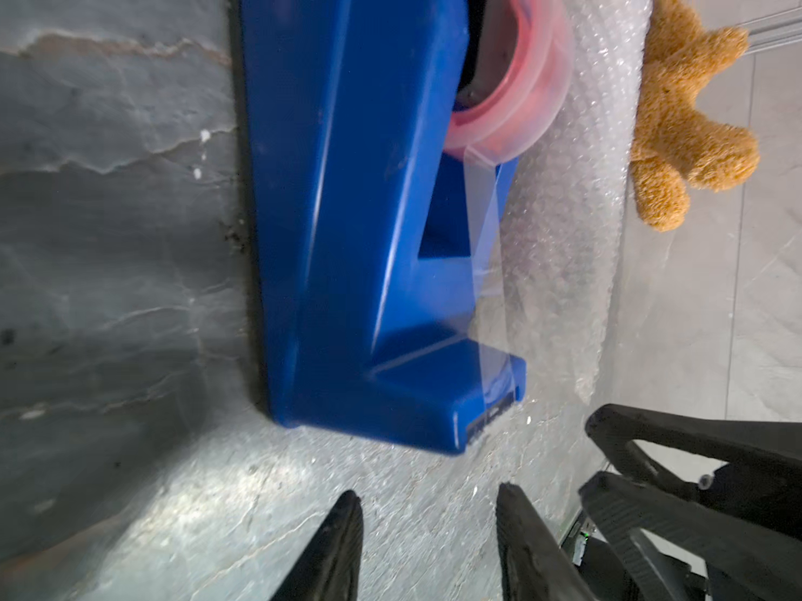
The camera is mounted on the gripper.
Question: How do I reposition the tool tip sideways and up or down so it's aimed at the bubble wrap seen at (563,219)?
A) 70 mm right, 42 mm up
B) 70 mm right, 42 mm down
C) 70 mm left, 42 mm up
D) 70 mm left, 42 mm down
Answer: A)

Question: Is the gripper going to be short of the bubble wrap seen at (563,219) even after moving 300 mm in the direction it points?
A) Yes
B) No
Answer: B)

